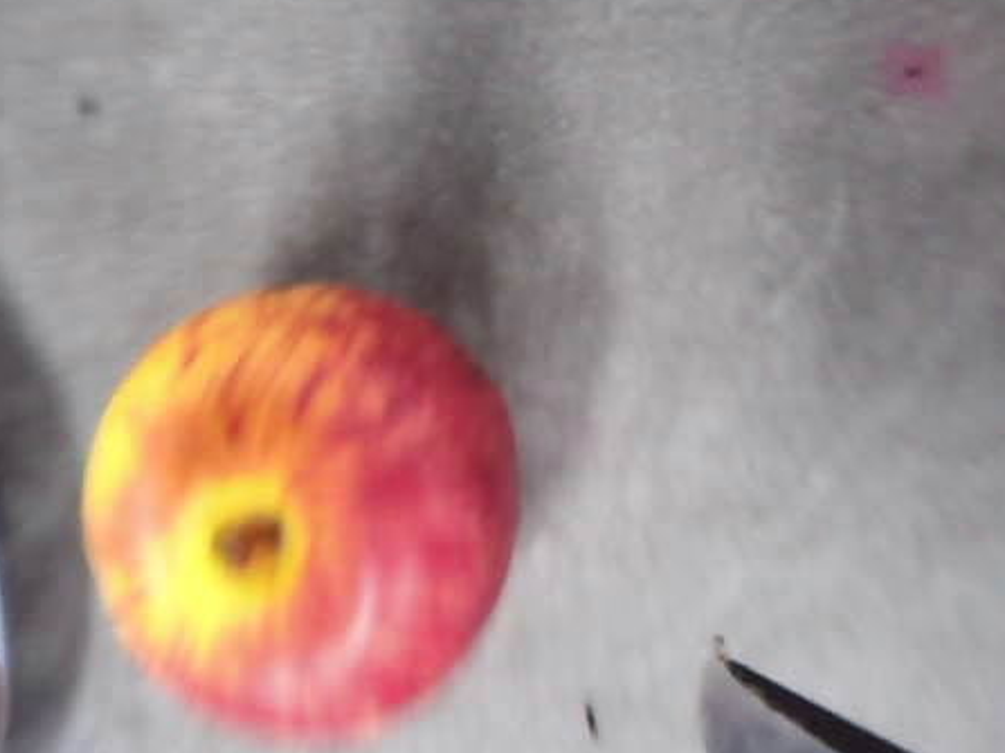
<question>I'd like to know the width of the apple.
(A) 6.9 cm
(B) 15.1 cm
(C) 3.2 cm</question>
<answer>(A)</answer>
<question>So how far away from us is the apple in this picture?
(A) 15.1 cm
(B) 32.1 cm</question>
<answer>(A)</answer>
